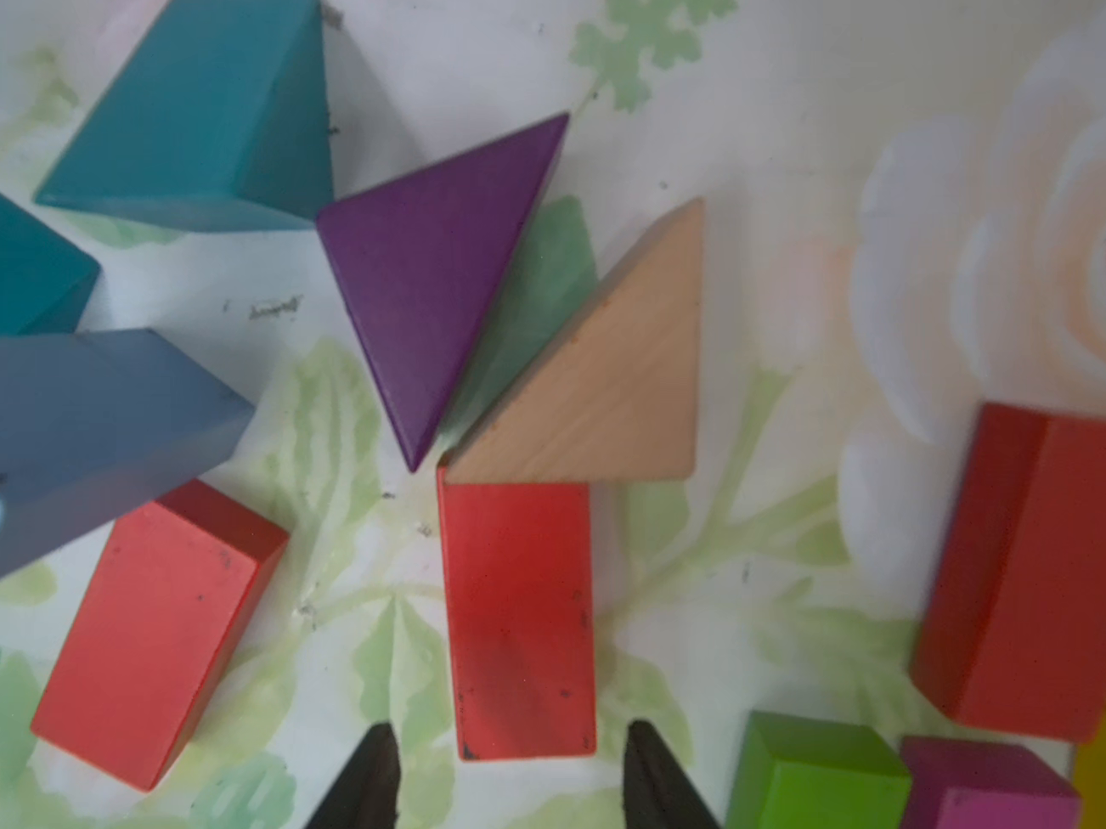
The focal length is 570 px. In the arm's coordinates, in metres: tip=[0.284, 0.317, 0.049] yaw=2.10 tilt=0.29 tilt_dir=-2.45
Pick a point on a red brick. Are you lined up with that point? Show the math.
Red brick: pixel (516, 611)
Spot straight below the gripper: (518, 664)
Gap right in the image ≈ -0.001 m
Gap up in the image ≈ 0.011 m
Image right, in the arm's axes = (cos(yaw), sin(yaw)) = (cos(2.10), sin(2.10)) = (-0.505, 0.863)
Image up, in the arm's axes = (-sin(yaw), cos(yaw)) = (-0.863, -0.505)
Move = gap right * image right + gap up * image up = -0.001 * (-0.505, 0.863) + 0.011 * (-0.863, -0.505) = (-0.009, -0.006) m
Target = tip + move = (0.284, 0.317) + (-0.009, -0.006) = (0.275, 0.311) m
Distance to move = sqrt((-0.009)^2 + (-0.006)^2) = 0.011 m
Lined up (within 0.02 m)? 0.011 < 0.02, so yes
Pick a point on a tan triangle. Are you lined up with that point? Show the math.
Tan triangle: pixel (600, 383)
Spot straight below the gripper: (518, 664)
Gap right in the image ≈ 0.013 m
Gap up in the image ≈ 0.056 m
Image right, in the arm's axes = (cos(yaw), sin(yaw)) = (cos(2.10), sin(2.10)) = (-0.505, 0.863)
Image up, in the arm's axes = (-sin(yaw), cos(yaw)) = (-0.863, -0.505)
Move = gap right * image right + gap up * image up = 0.013 * (-0.505, 0.863) + 0.056 * (-0.863, -0.505) = (-0.055, -0.017) m
Target = tip + move = (0.284, 0.317) + (-0.055, -0.017) = (0.229, 0.300) m
Distance to move = sqrt((-0.055)^2 + (-0.017)^2) = 0.058 m
Lined up (within 0.02 m)? 0.058 >= 0.02, so no
